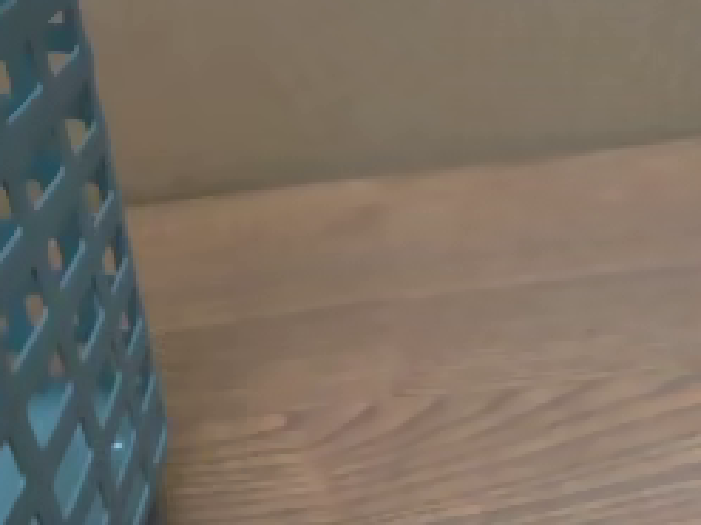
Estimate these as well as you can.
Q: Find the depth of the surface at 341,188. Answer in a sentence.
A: The camera is 626 millimeters from the surface at 341,188.
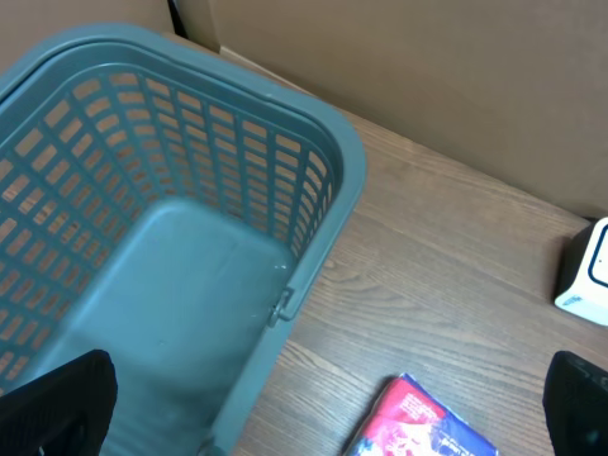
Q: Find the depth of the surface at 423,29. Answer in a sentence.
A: The camera is 527 millimeters from the surface at 423,29.
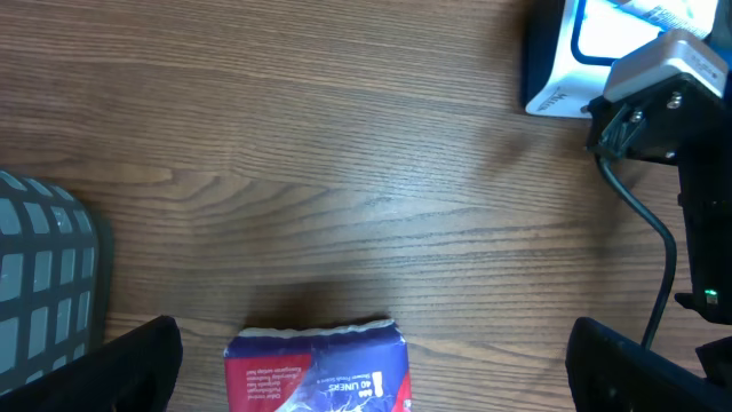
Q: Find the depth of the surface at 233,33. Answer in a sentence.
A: The camera is 325 millimeters from the surface at 233,33.
